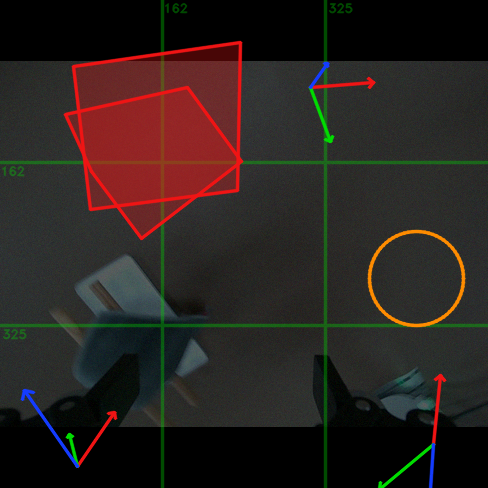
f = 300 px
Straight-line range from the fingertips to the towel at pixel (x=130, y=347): 27 centimetres.
